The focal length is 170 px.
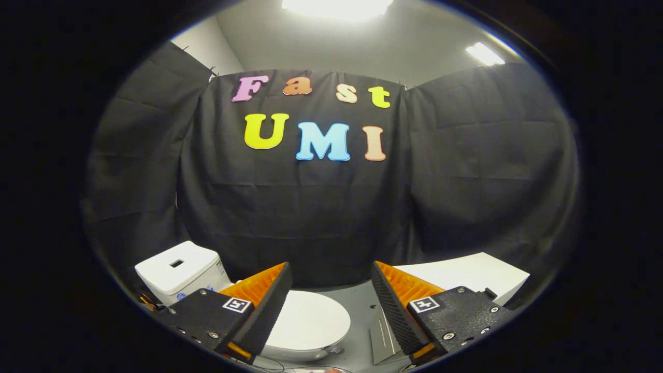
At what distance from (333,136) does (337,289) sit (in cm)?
136.4

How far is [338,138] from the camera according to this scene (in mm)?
1145

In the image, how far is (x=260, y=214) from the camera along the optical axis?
1.031 metres

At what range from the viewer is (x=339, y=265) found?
1.176 metres

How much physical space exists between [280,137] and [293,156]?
194mm

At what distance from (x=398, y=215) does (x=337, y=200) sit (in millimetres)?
484

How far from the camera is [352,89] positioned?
3.928 feet

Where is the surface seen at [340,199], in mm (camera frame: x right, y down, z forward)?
(29, 48, 1138)

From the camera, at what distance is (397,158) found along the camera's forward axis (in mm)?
1211

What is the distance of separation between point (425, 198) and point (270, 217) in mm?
1028

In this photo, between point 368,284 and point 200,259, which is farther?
point 368,284

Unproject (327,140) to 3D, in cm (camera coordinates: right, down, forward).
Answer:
(-6.4, -42.1, 112.9)

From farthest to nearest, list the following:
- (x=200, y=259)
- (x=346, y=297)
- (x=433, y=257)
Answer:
1. (x=346, y=297)
2. (x=433, y=257)
3. (x=200, y=259)

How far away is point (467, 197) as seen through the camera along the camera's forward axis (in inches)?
28.92

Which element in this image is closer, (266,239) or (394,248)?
(266,239)

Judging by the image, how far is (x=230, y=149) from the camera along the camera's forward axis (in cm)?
98.7

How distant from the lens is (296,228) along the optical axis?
3.530 feet

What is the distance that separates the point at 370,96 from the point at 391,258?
1.577 metres

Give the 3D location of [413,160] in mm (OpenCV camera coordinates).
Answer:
(566, -280, 1142)

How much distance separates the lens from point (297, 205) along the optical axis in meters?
1.077

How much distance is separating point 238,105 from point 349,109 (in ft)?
2.945

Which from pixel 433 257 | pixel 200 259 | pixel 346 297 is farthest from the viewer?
pixel 346 297

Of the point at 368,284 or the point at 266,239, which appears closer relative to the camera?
the point at 266,239
